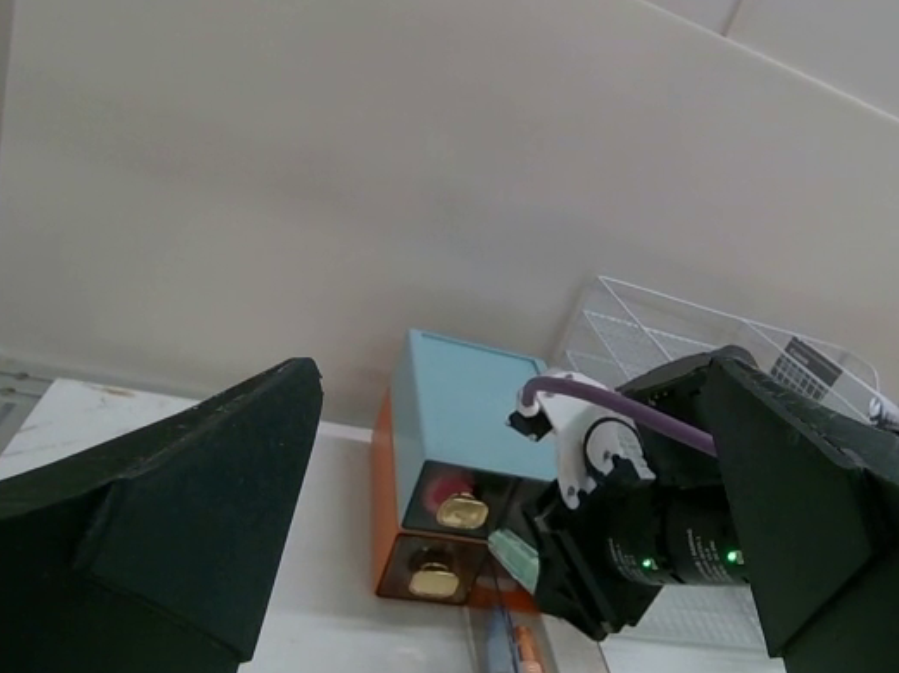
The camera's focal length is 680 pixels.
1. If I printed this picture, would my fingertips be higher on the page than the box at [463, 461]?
yes
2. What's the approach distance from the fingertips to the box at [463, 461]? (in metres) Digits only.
0.155
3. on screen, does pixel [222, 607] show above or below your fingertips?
below
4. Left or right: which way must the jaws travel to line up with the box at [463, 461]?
left
